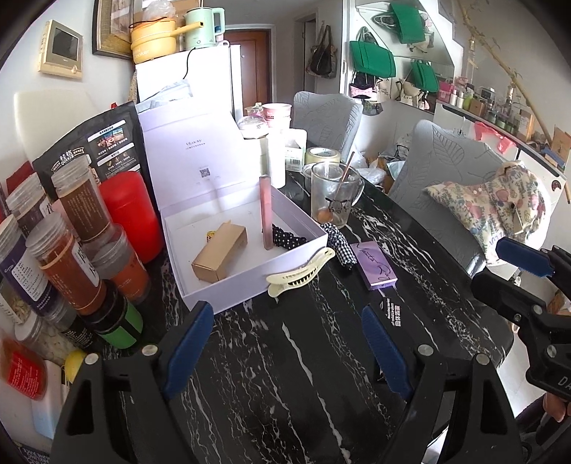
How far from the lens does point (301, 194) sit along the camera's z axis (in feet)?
1.717

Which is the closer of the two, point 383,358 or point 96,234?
point 383,358

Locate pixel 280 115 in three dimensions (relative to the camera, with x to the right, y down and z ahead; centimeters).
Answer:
(-1.4, -33.4, 58.1)

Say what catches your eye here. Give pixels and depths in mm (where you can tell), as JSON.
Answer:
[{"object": "glass mug", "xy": [331, 197]}, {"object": "open white box", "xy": [250, 284], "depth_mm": 290}, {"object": "dotted hair tie", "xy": [286, 239]}, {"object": "checked scrunchie", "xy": [339, 248], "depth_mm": 349}, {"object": "black marble table", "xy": [286, 361], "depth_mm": 235}, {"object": "purple palette", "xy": [373, 266], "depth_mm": 330}]

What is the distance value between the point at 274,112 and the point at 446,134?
53.3 cm

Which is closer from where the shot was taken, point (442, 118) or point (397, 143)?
point (442, 118)

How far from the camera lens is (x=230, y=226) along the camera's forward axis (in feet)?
1.193

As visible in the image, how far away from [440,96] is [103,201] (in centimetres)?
204.8

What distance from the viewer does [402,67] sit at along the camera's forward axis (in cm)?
167.4

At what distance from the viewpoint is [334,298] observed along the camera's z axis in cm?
30.5

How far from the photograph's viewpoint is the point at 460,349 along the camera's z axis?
218 millimetres

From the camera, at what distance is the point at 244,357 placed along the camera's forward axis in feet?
0.781

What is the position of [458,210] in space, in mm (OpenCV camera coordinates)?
(410, -57, 414)

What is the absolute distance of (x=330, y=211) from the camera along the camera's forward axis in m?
0.386

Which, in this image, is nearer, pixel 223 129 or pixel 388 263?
pixel 388 263

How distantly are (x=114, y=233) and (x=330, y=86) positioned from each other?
235.1cm

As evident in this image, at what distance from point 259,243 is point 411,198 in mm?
510

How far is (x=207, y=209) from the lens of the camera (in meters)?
0.435
